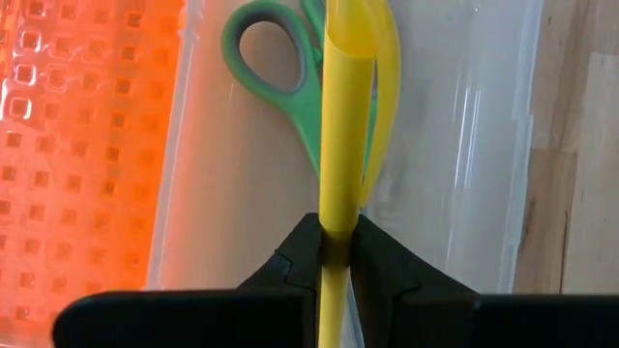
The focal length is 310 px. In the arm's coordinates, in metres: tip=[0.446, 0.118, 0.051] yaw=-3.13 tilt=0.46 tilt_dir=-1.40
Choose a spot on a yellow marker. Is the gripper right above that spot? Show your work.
Yellow marker: at (362, 43)
Going straight down, the gripper lands at: (339, 225)
Error right in the picture ≈ 0.004 m
Error up in the picture ≈ 0.041 m
Picture right, in the arm's axes = (cos(yaw), sin(yaw)) = (cos(-3.13), sin(-3.13)) = (-1.000, -0.012)
Picture up, in the arm's axes = (-sin(yaw), cos(yaw)) = (0.012, -1.000)
Move = error right * picture right + error up * picture up = 0.004 * (-1.000, -0.012) + 0.041 * (0.012, -1.000) = (-0.004, -0.041) m
Goal = tip + move = (0.446, 0.118) + (-0.004, -0.041) = (0.442, 0.077) m
Length of the move = sqrt((-0.004)^2 + (-0.041)^2) = 0.041 m
Lined up (within 0.02 m)? 0.041 >= 0.02, so no
